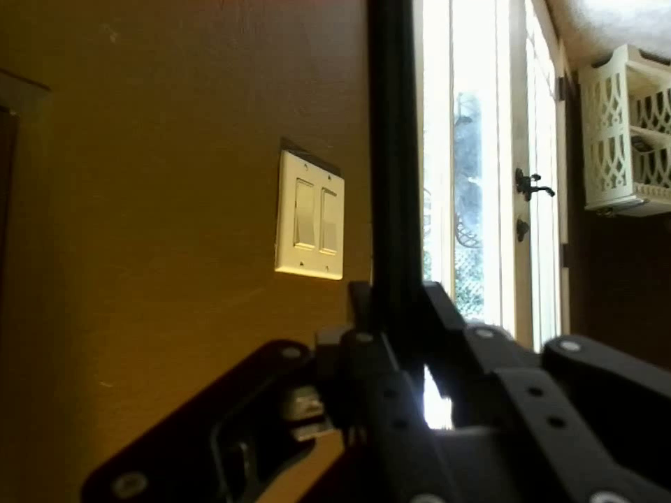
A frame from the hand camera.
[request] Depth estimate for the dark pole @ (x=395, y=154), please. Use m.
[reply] about 0.151 metres
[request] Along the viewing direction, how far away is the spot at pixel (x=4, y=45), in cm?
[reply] about 26.5 centimetres
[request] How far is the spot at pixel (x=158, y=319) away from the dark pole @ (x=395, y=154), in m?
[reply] about 0.259 metres
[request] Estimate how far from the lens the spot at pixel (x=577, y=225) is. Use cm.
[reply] about 261.7 centimetres
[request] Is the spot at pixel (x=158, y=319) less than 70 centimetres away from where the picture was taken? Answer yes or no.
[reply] yes
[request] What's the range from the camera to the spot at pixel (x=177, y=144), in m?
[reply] about 0.370 metres
